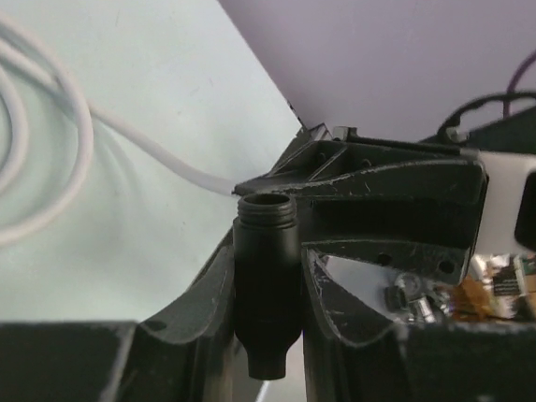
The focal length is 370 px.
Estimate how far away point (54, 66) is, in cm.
38.3
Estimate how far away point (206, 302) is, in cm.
9.5
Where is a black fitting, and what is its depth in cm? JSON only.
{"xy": [268, 273], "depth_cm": 12.4}
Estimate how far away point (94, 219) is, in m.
0.373
